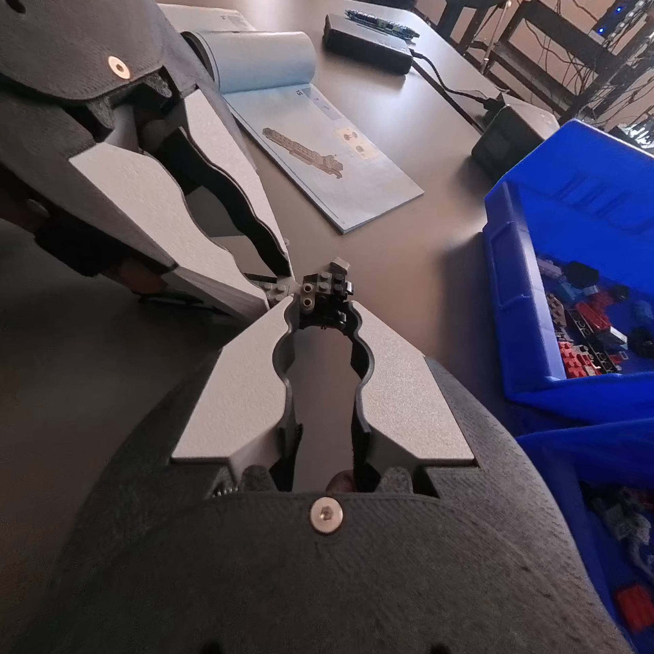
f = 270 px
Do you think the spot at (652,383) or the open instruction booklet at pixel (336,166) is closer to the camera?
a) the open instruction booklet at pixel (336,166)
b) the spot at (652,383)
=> b) the spot at (652,383)
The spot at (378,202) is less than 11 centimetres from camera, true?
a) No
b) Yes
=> a) No
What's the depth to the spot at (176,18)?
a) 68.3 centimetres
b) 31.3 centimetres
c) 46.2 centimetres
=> b) 31.3 centimetres
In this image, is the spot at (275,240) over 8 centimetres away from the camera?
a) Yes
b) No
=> a) Yes
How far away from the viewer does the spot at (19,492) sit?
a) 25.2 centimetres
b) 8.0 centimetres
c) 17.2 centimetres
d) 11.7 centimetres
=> d) 11.7 centimetres
